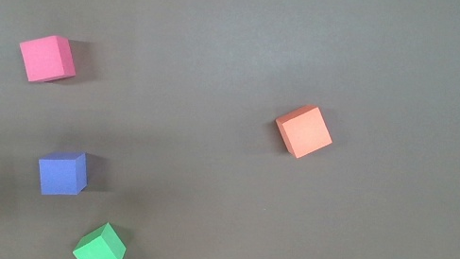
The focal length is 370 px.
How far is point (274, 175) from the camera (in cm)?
64.3
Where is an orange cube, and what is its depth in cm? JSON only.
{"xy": [304, 130], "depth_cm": 56.5}
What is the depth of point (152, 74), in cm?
61.4
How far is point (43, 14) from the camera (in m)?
0.599
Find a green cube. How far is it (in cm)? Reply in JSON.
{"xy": [98, 251], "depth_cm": 61.4}
